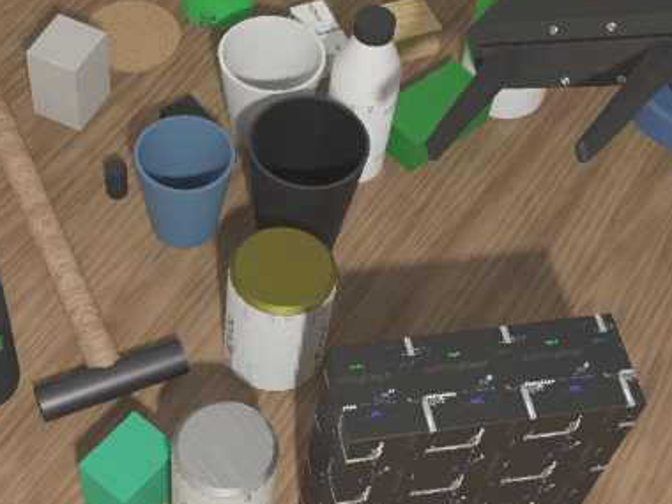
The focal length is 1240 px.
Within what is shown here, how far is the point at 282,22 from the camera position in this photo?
1.02 meters

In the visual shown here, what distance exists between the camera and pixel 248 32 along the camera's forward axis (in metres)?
1.02

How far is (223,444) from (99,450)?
103 mm

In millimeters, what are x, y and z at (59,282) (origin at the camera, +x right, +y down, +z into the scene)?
(-208, 22, 919)

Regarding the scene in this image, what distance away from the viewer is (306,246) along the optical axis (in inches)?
33.59

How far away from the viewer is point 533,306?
3.212 feet

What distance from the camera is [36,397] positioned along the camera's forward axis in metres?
0.87

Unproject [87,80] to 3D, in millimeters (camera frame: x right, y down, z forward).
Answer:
(-203, -140, 1009)

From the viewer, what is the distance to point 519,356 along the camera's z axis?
701 mm

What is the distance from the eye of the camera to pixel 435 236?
1010 millimetres

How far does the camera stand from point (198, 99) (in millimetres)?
1071

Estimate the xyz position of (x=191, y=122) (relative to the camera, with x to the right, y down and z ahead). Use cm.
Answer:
(-11.0, -9.8, 94.8)

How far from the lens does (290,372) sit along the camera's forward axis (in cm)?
88.6
